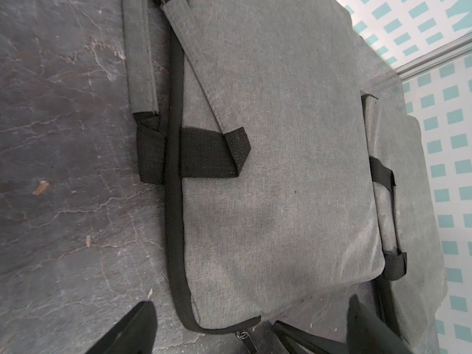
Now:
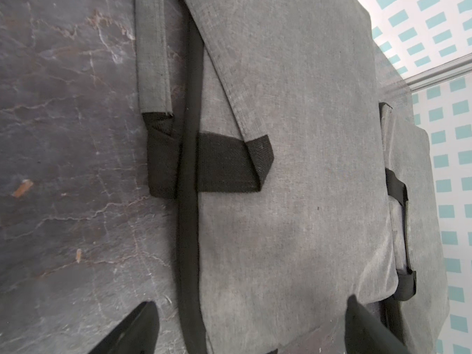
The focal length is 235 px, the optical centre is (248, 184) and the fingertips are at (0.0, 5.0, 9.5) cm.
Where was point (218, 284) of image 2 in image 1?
[201, 256]
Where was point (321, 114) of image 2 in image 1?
[298, 107]
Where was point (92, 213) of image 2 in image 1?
[97, 206]
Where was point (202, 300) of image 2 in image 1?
[187, 269]
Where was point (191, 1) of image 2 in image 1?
[171, 15]
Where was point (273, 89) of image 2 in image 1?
[248, 87]
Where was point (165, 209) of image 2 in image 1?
[158, 202]
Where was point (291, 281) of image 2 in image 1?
[272, 256]
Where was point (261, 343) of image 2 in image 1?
[243, 309]
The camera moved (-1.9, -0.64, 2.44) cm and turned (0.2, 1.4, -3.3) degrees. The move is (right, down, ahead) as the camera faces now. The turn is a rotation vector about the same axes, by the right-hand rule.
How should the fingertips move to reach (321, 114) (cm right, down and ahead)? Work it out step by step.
Same point in image 1: (298, 107)
Lens distortion: small
Without the rotation = (298, 107) rotated by (-0.2, -1.4, 3.3) degrees = (296, 111)
Parallax in x = 296 - 321 = -25 px
Pixels from centre = 296 - 248 = 48 px
Depth = (focal length × move right - pixels from centre × move ahead) / parallax = (235 × (-1.9) - 48 × 2.44) / (-25) = (-446.5 - 117.12) / (-25) = -563.62 / (-25) = 22.5 cm
Right of the camera ≈ 7.0 cm
Down from the camera ≈ -6.3 cm
From the fingertips = (right, down, depth) - fingertips = (7.0, -6.3, 22.5) - (0.0, 5.0, 9.5) = (7.0, -11.3, 13.0) cm
Would closing now pinch that exact spot? no
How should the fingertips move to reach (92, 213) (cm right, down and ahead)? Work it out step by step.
Same point in image 1: (97, 206)
Lens distortion: small
Without the rotation = (97, 206) rotated by (-0.2, -1.4, 3.3) degrees = (88, 198)
Parallax in y = 198 - 213 = -15 px
Pixels from centre = 198 - 184 = 14 px
Depth = (focal length × move down - pixels from centre × move ahead) / parallax = (235 × (-0.64) - 14 × 2.44) / (-15) = (-150.4 - 34.16) / (-15) = -184.56 / (-15) = 12.3 cm
Right of the camera = (x - centre x) × depth / focal length = (92 - 248) × 12.3 / 235 = -8.2 cm
Down from the camera = (y - centre y) × depth / focal length = (213 - 184) × 12.3 / 235 = 1.5 cm
From the fingertips = (right, down, depth) - fingertips = (-8.2, 1.5, 12.3) - (0.0, 5.0, 9.5) = (-8.2, -3.5, 2.8) cm
Would closing now pinch that exact spot? no
